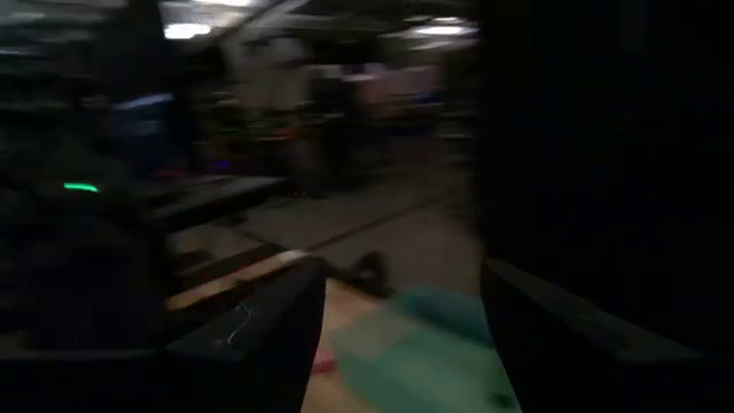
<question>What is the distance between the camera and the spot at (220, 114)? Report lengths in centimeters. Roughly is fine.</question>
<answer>The distance between the lens and the spot at (220, 114) is 495 cm.</answer>
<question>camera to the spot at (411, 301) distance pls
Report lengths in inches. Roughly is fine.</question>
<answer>The depth of the spot at (411, 301) is 22 in.</answer>
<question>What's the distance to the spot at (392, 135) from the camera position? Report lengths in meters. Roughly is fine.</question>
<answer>The z-distance from the camera to the spot at (392, 135) is 5.48 m.</answer>
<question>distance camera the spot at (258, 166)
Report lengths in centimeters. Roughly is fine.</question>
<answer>The spot at (258, 166) is at a depth of 510 cm.</answer>
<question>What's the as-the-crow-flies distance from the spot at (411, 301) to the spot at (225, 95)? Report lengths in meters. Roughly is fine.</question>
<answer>The distance from the spot at (411, 301) to the spot at (225, 95) is 5.05 m.</answer>
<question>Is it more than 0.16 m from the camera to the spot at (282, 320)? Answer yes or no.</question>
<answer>no</answer>
